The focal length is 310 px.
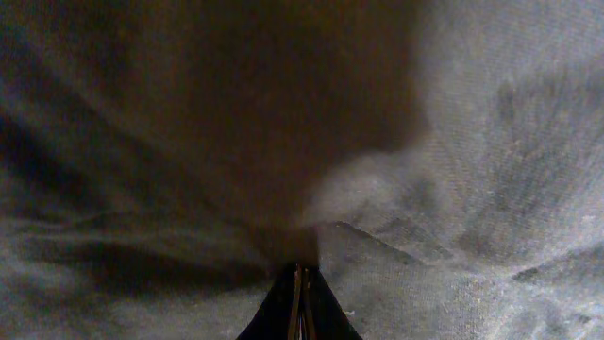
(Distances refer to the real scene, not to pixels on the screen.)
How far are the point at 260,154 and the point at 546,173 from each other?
72 millimetres

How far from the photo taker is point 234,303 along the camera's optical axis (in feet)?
0.327

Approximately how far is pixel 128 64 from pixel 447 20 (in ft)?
0.207

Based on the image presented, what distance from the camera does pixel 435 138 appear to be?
6.9 cm

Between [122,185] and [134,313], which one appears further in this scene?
[134,313]

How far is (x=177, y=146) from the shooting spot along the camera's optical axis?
7.1 cm

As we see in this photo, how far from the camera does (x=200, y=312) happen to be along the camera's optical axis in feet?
0.333

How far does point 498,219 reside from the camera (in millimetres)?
84

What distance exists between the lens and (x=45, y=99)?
6.6 cm

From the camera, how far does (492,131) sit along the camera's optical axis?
7.0cm

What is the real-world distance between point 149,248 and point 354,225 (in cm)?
5.8

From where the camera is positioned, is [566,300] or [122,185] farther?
[566,300]

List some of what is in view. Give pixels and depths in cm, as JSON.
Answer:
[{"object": "dark fabric", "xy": [426, 189], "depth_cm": 7.7}]

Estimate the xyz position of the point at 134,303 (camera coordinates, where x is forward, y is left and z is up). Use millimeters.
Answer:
(100, 55, -43)

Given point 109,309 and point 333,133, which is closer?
point 333,133

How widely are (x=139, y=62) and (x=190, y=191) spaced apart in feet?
0.103

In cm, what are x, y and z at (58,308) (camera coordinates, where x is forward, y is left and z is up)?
(10.1, 8.1, -4.6)

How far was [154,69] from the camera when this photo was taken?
0.061 metres
